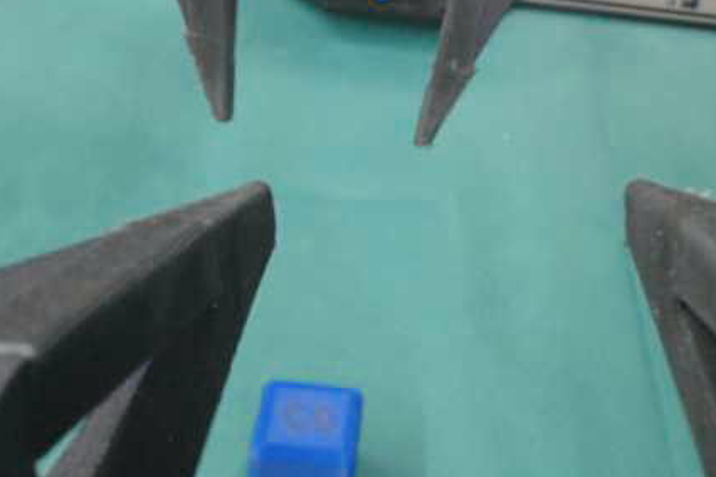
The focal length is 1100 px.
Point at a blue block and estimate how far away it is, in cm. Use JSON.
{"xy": [305, 440], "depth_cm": 40.7}
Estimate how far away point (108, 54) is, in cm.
64.5
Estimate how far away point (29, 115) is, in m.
0.589
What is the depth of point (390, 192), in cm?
58.9
